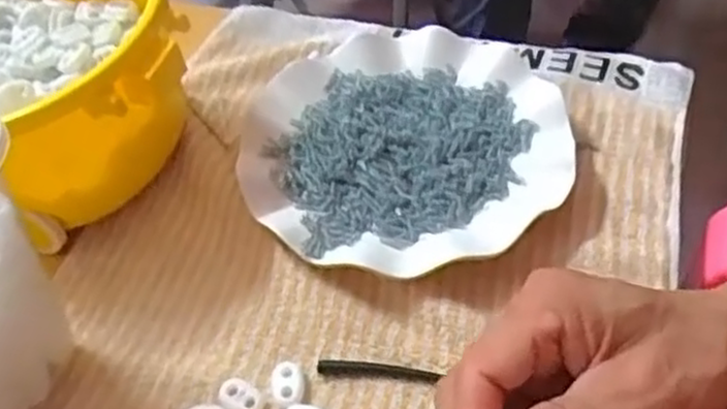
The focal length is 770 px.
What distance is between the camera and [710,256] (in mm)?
428

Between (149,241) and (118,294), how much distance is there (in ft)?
0.124

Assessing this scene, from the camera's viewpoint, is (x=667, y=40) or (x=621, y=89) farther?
(x=667, y=40)

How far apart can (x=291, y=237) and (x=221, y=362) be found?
7.1 centimetres

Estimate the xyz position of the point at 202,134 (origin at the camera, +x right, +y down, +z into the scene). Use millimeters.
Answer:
(-100, -43, 479)

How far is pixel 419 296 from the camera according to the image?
0.384m

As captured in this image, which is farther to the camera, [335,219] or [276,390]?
[335,219]

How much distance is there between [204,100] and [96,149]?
120 millimetres

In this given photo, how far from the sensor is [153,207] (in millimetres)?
450

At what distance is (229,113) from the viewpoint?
0.495 m

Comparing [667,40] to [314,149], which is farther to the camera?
[667,40]

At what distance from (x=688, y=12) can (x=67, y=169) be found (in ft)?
3.573

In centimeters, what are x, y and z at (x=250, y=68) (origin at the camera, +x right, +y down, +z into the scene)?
(-7.6, -9.1, 51.8)

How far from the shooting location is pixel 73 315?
40.1cm

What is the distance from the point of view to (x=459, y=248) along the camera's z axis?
0.381 metres

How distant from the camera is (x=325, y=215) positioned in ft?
1.338

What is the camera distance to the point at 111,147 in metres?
0.403

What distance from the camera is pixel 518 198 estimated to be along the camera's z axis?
401 mm

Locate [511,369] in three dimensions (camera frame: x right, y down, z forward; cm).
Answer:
(5.2, 5.8, 27.2)

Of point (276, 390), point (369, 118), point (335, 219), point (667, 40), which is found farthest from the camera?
point (667, 40)

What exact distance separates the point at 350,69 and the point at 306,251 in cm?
14.2

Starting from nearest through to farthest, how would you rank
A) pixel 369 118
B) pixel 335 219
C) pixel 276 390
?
1. pixel 276 390
2. pixel 335 219
3. pixel 369 118

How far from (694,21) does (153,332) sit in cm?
110.2
